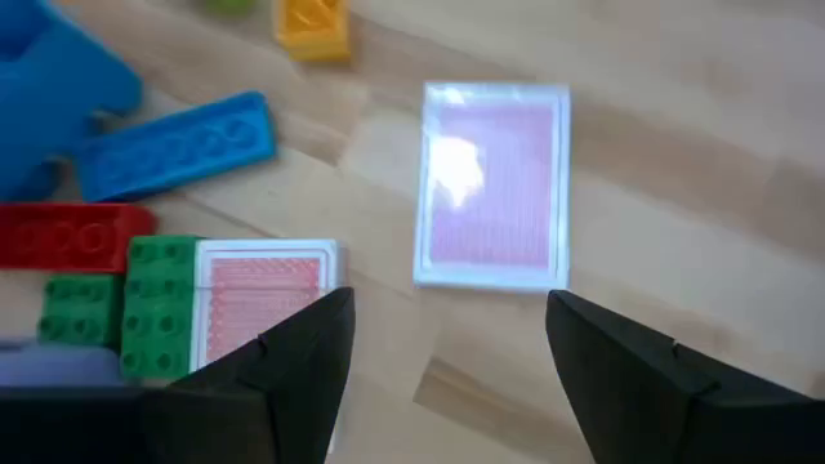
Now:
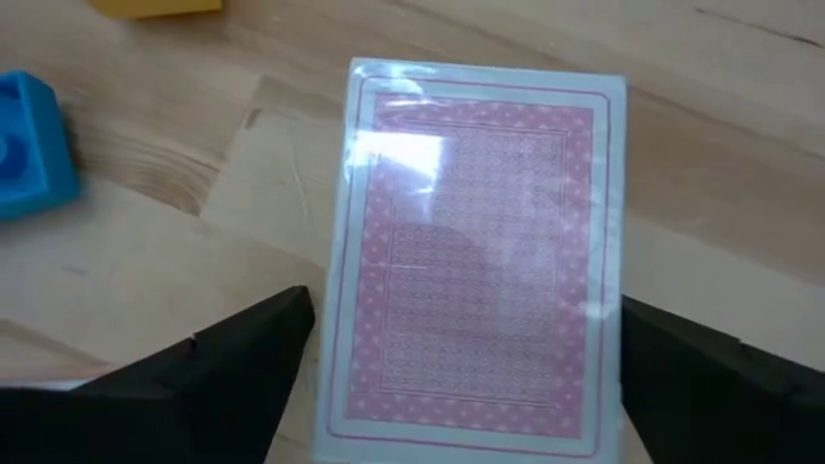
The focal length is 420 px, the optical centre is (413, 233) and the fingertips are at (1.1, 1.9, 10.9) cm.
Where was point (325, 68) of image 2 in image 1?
[408, 87]
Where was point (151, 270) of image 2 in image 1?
[313, 195]
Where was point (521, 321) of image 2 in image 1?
[517, 218]
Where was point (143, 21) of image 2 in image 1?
[310, 60]
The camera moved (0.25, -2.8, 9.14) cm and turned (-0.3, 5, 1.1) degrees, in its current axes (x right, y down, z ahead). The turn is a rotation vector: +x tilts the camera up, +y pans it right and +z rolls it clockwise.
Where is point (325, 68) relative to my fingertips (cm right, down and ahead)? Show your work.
In image 1: (408, 87)
Lens distortion: small
Corrected for the turn = (408, 87) rotated by (0.3, -5, -1.1) degrees = (368, 84)
Parallax in x = 368 - 325 = 43 px
Pixels from centre = 368 - 413 = -45 px
Depth = (focal length * move right - pixels from centre * move ahead) / parallax = (420 * 0.25 - (-45) * 9.14) / 43 = (105 - (-411.3)) / 43 = 516.3 / 43 = 12.0 cm
Right of the camera = (x - centre x) * depth / focal length = (325 - 413) * 12.0 / 420 = -2.5 cm
Down from the camera = (y - centre y) * depth / focal length = (68 - 233) * 12.0 / 420 = -4.7 cm
Offset = (right, down, depth) - fingertips = (-2.5, -4.7, 12.0) - (1.1, 1.9, 10.9) = (-3.6, -6.6, 1.1) cm
Between the fingers? no
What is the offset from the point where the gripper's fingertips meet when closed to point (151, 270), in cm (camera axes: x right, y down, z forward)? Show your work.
In image 1: (313, 195)
Lens distortion: small
Corrected for the turn = (313, 195) rotated by (0.3, -5, -1.1) degrees = (273, 194)
Parallax in x = 273 - 151 = 122 px
Pixels from centre = 273 - 413 = -140 px
Depth = (focal length * move right - pixels from centre * move ahead) / parallax = (420 * 0.25 - (-140) * 9.14) / 122 = (105 - (-1279.6)) / 122 = 1384.6 / 122 = 11.3 cm
Right of the camera = (x - centre x) * depth / focal length = (151 - 413) * 11.3 / 420 = -7.0 cm
Down from the camera = (y - centre y) * depth / focal length = (270 - 233) * 11.3 / 420 = 1.0 cm
Offset = (right, down, depth) - fingertips = (-7.0, 1.0, 11.3) - (1.1, 1.9, 10.9) = (-8.1, -0.9, 0.4) cm
Between the fingers? no
